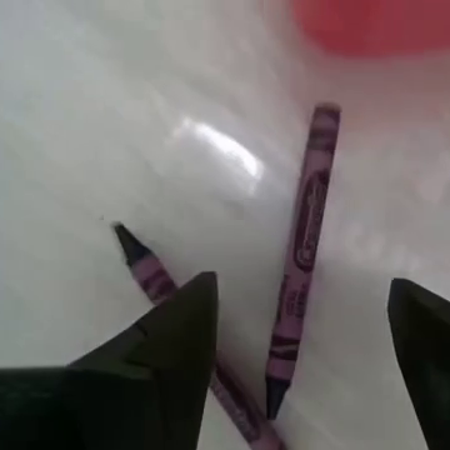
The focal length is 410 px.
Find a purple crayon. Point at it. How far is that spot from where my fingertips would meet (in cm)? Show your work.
Where the fingertips would meet: at (305, 295), depth ≈ 10.9 cm
Purple crayon: at (301, 251), depth ≈ 11.9 cm
Ahead = object depth − fingertip depth = 11.9 − 10.9 = 1.0 cm
Right of the fingertips ≈ 0.0 cm
Down from the fingertips ≈ -1.1 cm
Total distance = √(ahead² + right² + down²) = √(1.0² + 0.0² + (-1.1)²) = 1.5 cm
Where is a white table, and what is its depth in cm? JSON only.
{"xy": [28, 138], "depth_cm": 12.3}
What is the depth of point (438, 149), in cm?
12.6
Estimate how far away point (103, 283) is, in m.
0.121
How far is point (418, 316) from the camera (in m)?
0.086
